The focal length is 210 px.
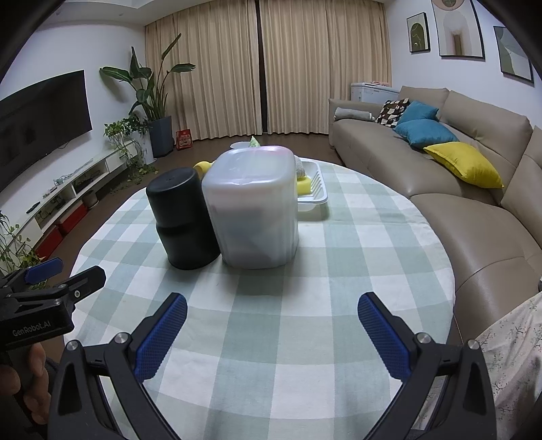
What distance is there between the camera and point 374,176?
0.93m

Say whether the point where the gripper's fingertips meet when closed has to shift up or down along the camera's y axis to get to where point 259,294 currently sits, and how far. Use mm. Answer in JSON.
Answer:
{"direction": "down", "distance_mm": 30}

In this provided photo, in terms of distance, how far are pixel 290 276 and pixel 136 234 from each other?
0.29 m

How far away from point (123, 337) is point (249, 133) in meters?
3.05

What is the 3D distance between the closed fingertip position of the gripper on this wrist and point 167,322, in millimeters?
68

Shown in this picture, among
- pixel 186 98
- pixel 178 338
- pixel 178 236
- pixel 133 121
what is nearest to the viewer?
pixel 178 338

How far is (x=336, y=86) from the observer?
2154mm

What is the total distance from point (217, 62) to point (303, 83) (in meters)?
1.21

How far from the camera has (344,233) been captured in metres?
0.30

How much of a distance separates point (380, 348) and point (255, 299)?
161 mm

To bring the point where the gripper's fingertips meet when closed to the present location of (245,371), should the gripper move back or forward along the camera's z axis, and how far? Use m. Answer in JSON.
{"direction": "forward", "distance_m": 0.028}

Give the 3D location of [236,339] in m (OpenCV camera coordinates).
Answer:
(-0.034, 0.103, 0.183)

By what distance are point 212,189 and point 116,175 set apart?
2615mm

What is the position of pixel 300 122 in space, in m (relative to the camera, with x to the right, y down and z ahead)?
(0.404, -1.557, 2.562)

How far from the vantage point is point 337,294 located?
21.8cm

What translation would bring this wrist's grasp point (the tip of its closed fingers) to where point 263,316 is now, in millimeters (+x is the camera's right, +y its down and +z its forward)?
(-10, 47, 74)

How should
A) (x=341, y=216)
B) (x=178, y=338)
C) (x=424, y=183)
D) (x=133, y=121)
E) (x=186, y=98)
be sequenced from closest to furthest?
1. (x=178, y=338)
2. (x=341, y=216)
3. (x=424, y=183)
4. (x=133, y=121)
5. (x=186, y=98)

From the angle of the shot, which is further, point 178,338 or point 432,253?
point 432,253

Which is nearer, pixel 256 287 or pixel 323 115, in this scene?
pixel 256 287

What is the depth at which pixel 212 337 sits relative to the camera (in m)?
0.18

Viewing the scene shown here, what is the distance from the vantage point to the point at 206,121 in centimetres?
261.0

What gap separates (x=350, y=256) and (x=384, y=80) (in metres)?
3.04

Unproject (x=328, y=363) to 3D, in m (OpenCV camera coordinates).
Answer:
(0.051, 0.116, 0.158)

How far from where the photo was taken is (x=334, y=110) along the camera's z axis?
5.786 feet

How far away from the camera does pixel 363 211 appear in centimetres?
34.1

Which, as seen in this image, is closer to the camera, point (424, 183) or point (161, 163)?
point (424, 183)

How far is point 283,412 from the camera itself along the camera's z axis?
0.12m
